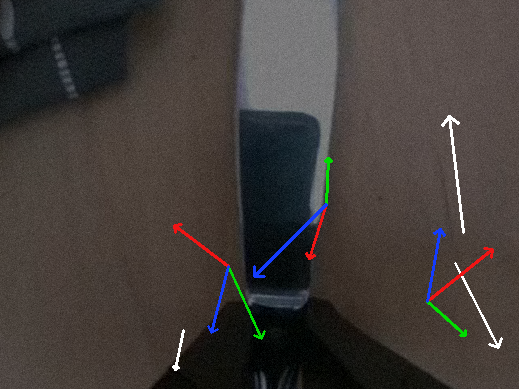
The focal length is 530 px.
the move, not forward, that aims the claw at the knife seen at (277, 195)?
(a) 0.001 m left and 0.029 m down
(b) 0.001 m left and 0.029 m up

b

